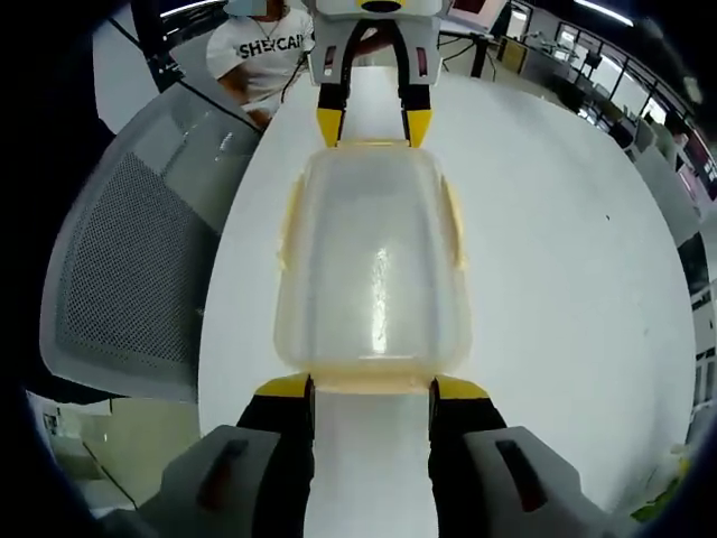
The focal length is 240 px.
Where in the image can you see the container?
[372,269]

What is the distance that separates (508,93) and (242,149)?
66.1 centimetres

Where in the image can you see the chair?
(134, 258)

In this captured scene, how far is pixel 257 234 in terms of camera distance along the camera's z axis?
0.235 m

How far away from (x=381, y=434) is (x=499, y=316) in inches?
5.74

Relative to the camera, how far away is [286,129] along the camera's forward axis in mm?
319

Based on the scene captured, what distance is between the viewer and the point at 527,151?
0.976 ft

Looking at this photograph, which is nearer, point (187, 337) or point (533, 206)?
point (187, 337)

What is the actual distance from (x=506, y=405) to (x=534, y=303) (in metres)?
0.105

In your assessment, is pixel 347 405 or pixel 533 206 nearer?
pixel 347 405

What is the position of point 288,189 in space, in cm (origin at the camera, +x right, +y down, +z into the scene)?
(-9.3, -9.8, 25.9)

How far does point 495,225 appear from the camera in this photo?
0.233 m

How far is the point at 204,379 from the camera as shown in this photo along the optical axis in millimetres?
173

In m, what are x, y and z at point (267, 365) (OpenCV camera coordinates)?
(-0.086, 0.080, 0.181)

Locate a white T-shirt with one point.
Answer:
(263, 45)

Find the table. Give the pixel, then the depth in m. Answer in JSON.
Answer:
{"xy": [571, 258], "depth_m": 0.216}

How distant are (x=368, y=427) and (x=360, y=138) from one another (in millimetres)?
339

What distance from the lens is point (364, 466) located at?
5.72 inches

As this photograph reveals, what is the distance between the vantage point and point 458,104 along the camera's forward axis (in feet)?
1.156

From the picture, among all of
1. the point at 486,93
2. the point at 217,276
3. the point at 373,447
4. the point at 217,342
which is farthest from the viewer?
the point at 486,93

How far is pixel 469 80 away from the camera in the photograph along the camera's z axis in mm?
435
